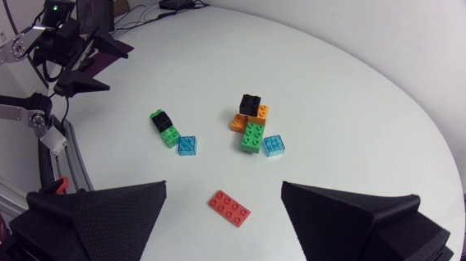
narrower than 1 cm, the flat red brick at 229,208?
No.
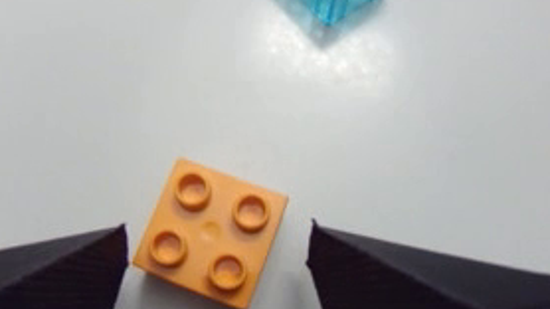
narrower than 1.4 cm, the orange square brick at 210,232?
No.
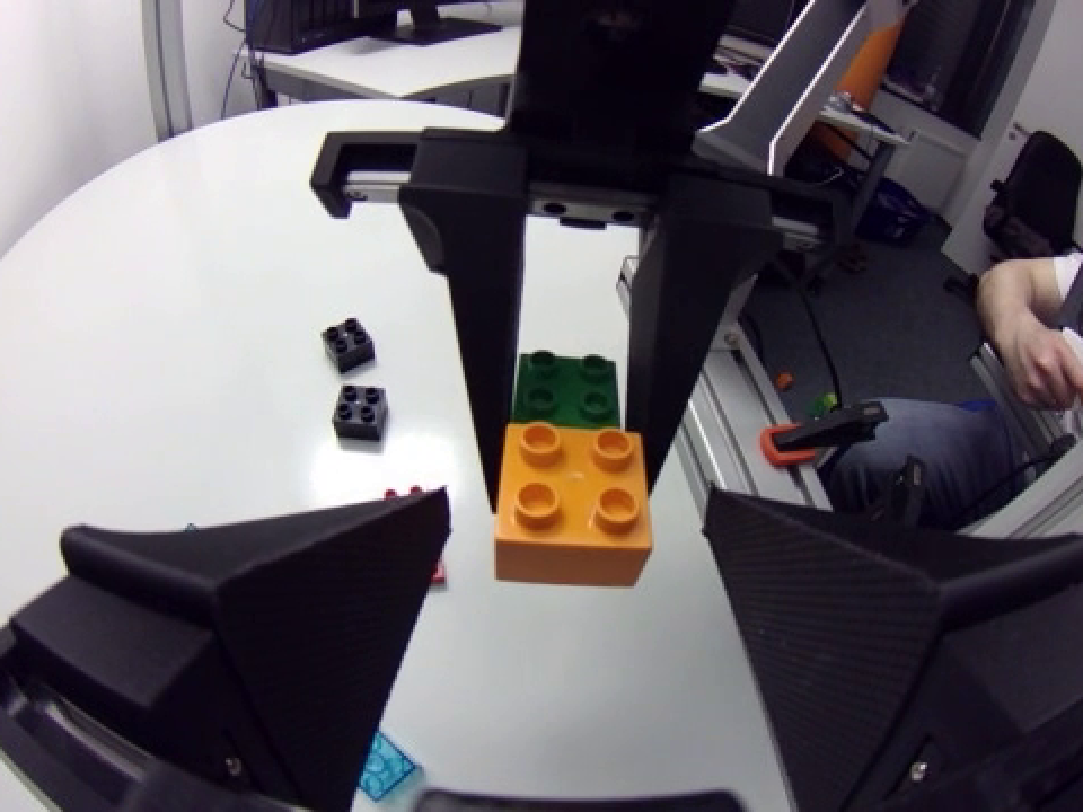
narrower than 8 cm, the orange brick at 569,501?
Yes.
